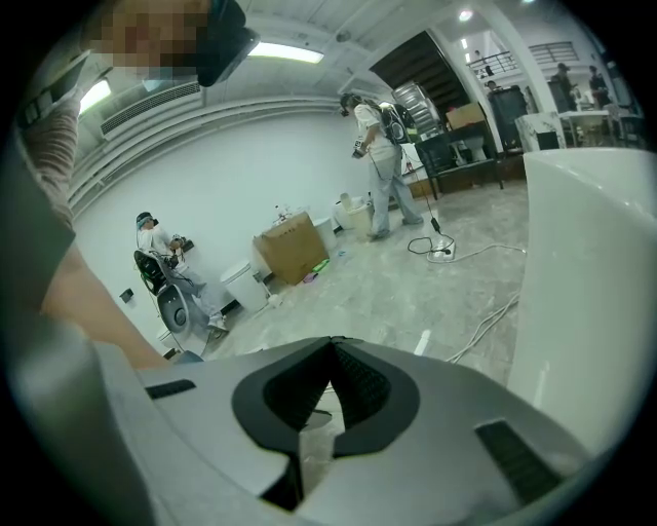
Compare the depth of the point at column 274, row 314 and the point at column 300, row 257; which is closer to the camera?
Answer:
The point at column 274, row 314.
Determine whether the point at column 344, row 262 is positioned at a distance of less than 10 feet from the camera. Write 1 for yes and 0 for no.
Answer:
1
What's the z-distance of the cardboard box located at column 293, row 247 from the camera in feet?
Answer:
5.3 feet.
Where in the image do you see a standing person, and how far from the camera (in feet)?
Answer:
column 380, row 164, 4.2 feet
